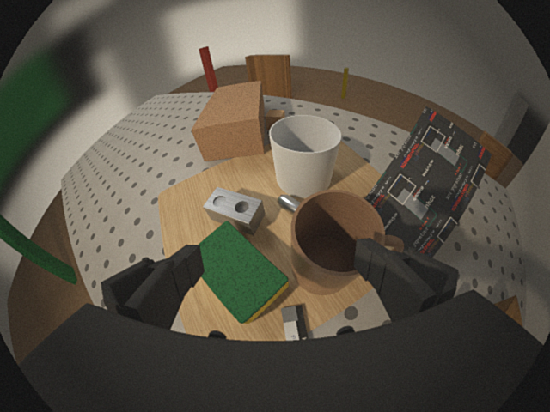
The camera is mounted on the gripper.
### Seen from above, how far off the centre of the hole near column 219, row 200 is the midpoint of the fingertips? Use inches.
5.2

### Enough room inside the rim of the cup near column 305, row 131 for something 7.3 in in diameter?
no

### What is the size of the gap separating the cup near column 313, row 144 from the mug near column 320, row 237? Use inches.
2.3

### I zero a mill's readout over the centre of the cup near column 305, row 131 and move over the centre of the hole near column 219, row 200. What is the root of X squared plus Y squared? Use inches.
5.2

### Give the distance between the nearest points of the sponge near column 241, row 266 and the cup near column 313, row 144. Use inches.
3.7

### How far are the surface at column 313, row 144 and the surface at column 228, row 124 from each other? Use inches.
5.6

